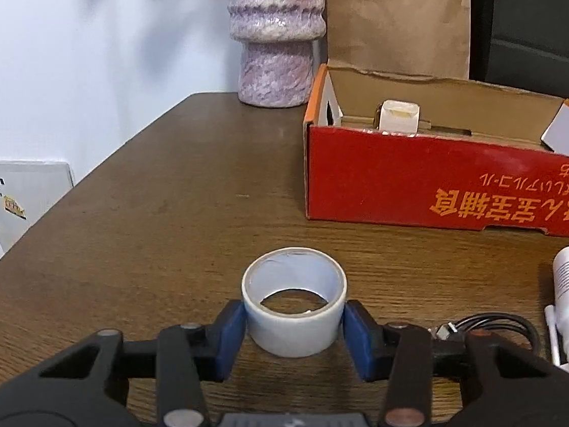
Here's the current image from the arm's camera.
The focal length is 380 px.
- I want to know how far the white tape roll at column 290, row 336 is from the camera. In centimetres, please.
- 13.6 centimetres
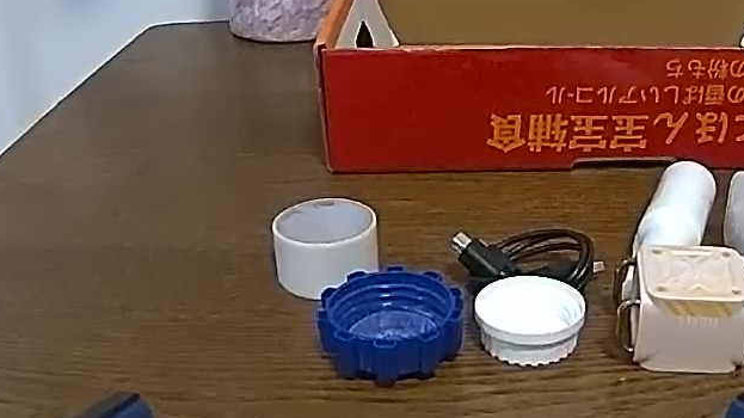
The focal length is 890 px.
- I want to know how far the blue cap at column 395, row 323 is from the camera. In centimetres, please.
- 32.8 centimetres
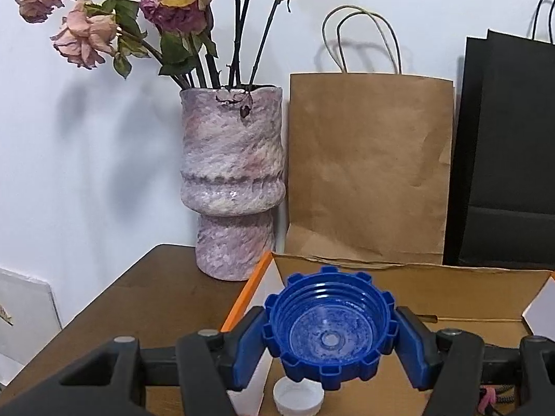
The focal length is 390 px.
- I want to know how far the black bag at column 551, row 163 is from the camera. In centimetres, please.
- 38.8 centimetres
